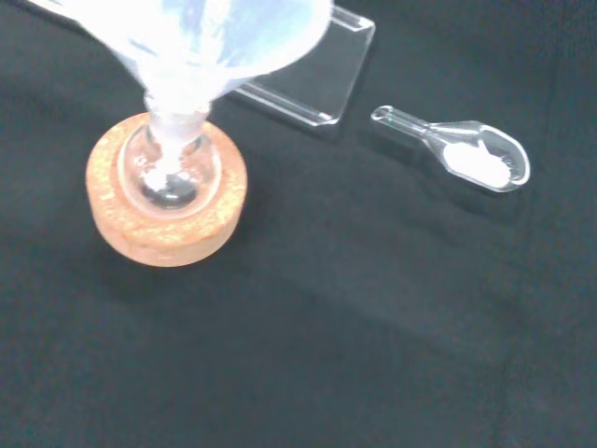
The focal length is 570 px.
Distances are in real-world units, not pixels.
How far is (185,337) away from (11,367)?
0.079m

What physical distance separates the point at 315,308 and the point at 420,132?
0.138m

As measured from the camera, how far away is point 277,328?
301 millimetres

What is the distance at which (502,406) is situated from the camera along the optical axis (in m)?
0.313

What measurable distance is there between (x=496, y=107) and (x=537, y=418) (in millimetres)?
210

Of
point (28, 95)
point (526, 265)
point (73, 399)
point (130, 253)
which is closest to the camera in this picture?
point (73, 399)

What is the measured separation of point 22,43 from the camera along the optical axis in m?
0.335

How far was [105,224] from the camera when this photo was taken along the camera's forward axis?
27.7cm

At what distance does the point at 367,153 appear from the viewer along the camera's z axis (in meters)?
0.362

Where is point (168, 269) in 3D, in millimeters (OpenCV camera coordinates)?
(-70, 23, 300)

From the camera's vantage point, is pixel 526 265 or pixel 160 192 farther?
pixel 526 265

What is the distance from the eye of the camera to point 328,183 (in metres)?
0.346

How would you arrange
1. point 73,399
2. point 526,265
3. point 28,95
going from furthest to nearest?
point 526,265 > point 28,95 > point 73,399

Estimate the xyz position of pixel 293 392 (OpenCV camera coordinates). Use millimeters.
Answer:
(-4, 85, 289)

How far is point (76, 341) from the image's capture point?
10.83 inches

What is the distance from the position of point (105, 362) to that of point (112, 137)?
111 mm

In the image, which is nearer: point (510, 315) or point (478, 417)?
point (478, 417)

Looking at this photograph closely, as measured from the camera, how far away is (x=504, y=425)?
0.309 metres

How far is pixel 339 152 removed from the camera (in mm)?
357

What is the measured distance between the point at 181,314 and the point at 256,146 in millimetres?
112

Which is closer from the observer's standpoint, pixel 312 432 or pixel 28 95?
pixel 312 432

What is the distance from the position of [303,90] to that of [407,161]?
0.082m

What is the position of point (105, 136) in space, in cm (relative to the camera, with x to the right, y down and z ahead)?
(-9.9, -4.5, 29.0)
